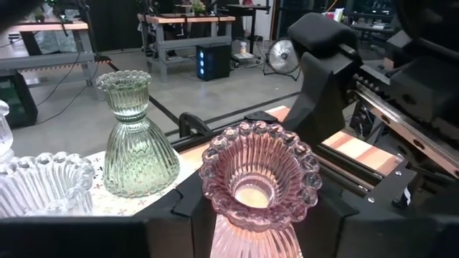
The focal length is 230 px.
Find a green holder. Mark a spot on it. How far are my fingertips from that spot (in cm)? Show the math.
Where the fingertips would meet: at (252, 171), depth ≈ 11.0 cm
Green holder: at (136, 143), depth ≈ 21.2 cm
Forward = object depth − fingertip depth = 21.2 − 11.0 = 10.2 cm
Right of the fingertips ≈ -9.6 cm
Down from the fingertips ≈ -0.8 cm
Total distance = √(forward² + right² + down²) = √(10.2² + (-9.6)² + (-0.8)²) = 14.0 cm
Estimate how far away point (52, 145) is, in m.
1.938
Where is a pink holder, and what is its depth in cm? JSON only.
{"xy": [259, 173], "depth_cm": 9.0}
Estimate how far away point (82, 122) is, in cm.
231.0
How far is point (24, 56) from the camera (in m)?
2.277
